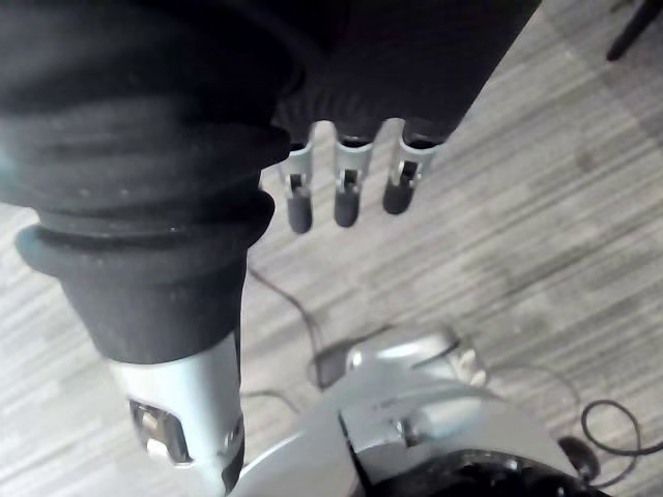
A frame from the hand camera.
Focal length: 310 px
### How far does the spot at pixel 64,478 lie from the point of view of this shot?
62.0 centimeters

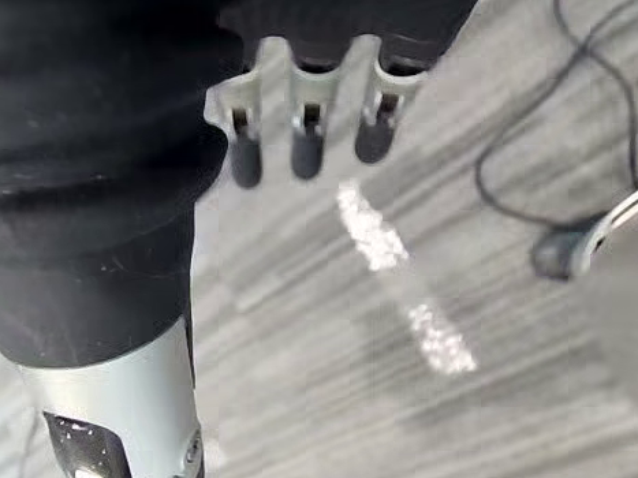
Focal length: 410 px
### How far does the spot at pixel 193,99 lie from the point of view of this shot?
6.1 centimeters

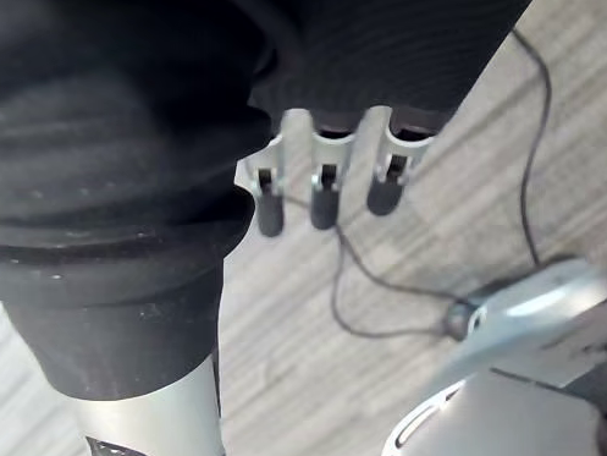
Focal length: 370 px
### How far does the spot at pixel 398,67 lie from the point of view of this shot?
8.8 centimeters

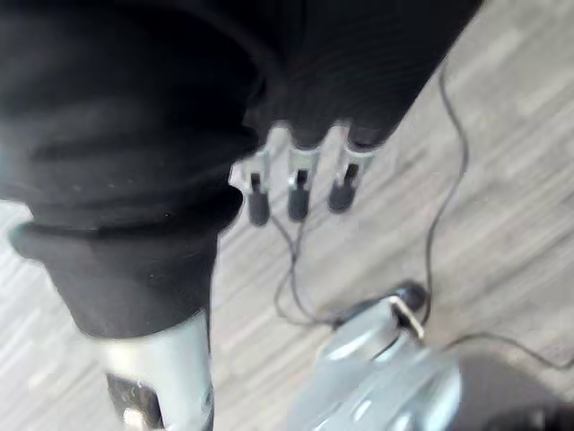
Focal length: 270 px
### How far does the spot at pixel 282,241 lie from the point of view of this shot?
63.6 centimeters

